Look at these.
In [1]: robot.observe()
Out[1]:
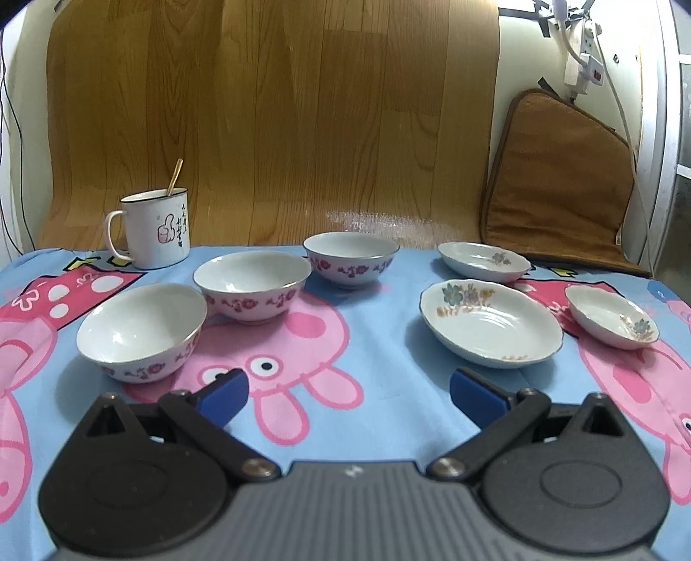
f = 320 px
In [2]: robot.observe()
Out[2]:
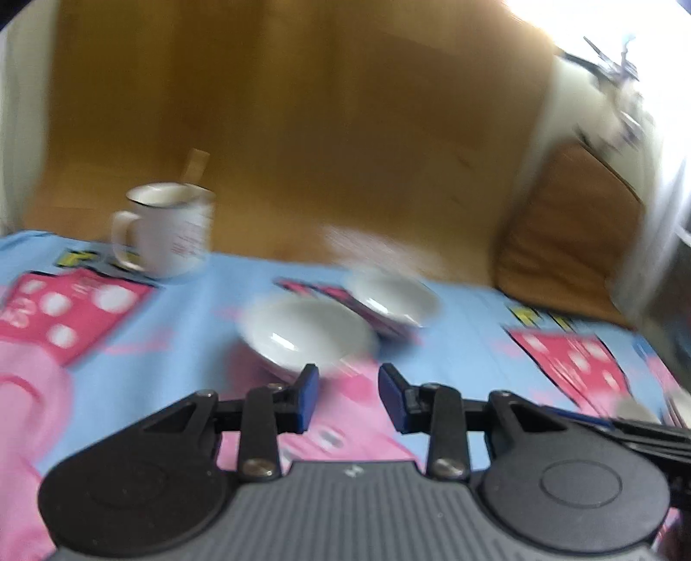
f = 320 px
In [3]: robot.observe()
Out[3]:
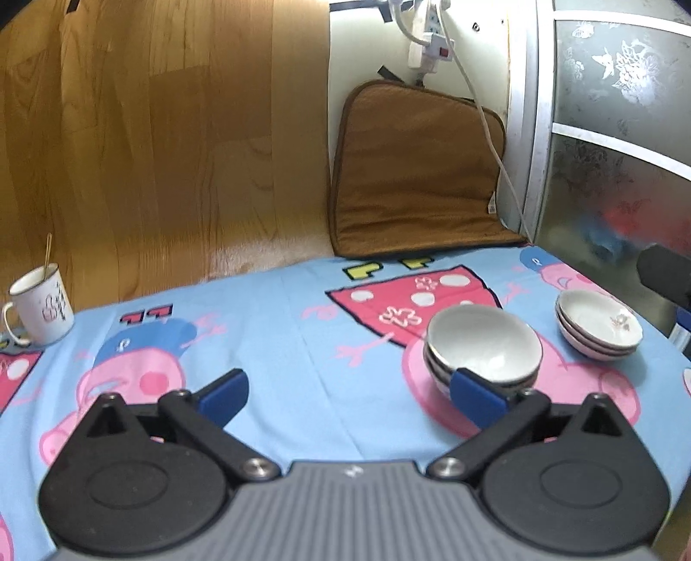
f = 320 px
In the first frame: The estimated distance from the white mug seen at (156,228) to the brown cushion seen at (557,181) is 60.2 cm.
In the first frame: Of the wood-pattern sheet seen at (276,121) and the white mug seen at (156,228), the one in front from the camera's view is the white mug.
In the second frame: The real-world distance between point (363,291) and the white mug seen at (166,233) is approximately 20.2 cm.
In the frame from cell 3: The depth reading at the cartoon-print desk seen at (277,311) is 35.8 cm.
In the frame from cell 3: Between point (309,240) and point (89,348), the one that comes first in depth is point (89,348).
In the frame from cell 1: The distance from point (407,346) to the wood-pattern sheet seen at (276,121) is 36.0 cm.
